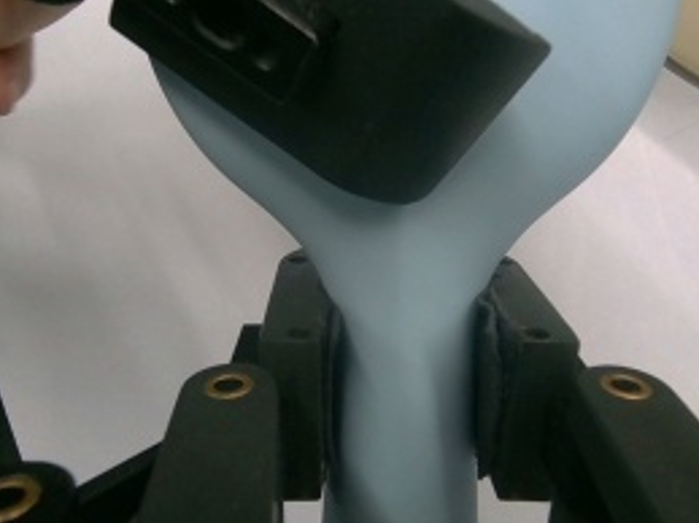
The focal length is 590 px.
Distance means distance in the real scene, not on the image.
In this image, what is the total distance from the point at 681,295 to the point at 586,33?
6.40 inches

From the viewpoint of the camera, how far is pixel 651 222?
228 millimetres

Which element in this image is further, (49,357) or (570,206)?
(570,206)

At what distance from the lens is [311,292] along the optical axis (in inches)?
3.55

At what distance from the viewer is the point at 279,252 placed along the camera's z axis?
21.4cm

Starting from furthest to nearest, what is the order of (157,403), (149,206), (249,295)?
(149,206)
(249,295)
(157,403)

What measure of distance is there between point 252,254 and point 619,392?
0.16 m

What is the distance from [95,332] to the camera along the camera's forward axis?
0.634ft

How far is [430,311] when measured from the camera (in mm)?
84

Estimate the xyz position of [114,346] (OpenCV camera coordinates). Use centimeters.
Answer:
(-7.7, 2.8, 19.0)

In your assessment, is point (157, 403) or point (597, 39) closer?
point (597, 39)

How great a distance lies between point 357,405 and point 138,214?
0.16m

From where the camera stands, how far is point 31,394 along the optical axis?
18.0 centimetres

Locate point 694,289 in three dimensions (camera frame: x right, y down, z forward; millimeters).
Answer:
(124, 10, 210)

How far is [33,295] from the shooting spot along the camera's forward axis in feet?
0.66

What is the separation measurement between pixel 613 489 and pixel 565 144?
4.5 cm

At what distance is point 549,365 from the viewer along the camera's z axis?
74 mm

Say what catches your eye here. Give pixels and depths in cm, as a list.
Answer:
- blue handle (403, 403): 8.4 cm
